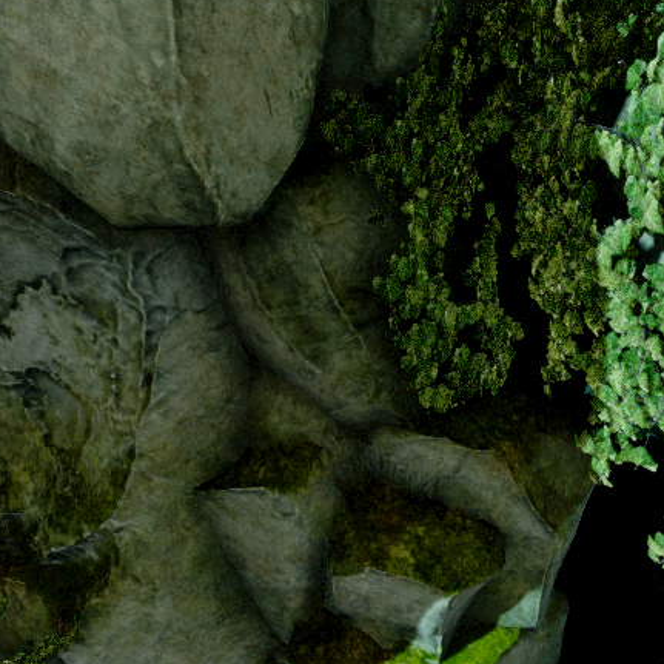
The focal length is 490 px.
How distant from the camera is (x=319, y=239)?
447cm

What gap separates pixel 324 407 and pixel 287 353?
2.15 feet

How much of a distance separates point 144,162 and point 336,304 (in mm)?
1860

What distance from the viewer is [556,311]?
468cm

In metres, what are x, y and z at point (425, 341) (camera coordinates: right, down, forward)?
(0.95, 0.10, 4.78)

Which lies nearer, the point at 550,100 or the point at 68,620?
the point at 550,100

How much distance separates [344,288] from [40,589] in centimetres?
433

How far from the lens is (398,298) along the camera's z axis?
4.70 meters

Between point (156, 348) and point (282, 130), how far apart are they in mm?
2393

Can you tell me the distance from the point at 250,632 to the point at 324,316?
3.78m

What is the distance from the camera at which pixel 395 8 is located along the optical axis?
13.3 feet

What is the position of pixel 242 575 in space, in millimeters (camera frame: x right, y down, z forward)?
(-951, 2685, 5426)

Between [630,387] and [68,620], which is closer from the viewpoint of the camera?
[630,387]

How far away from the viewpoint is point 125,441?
515cm

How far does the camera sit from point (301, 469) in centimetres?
490

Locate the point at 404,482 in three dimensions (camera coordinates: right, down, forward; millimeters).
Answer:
(803, 1648, 5197)

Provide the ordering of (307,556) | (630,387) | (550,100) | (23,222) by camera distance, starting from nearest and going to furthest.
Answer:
1. (630,387)
2. (550,100)
3. (23,222)
4. (307,556)

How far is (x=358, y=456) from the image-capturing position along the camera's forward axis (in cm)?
520

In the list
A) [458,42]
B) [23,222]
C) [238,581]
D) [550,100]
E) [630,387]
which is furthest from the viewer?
[238,581]

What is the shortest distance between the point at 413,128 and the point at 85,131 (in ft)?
8.56

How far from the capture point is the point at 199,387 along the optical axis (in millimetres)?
5166

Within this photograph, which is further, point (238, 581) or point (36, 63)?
point (238, 581)

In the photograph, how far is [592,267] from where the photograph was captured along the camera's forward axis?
4.00 meters
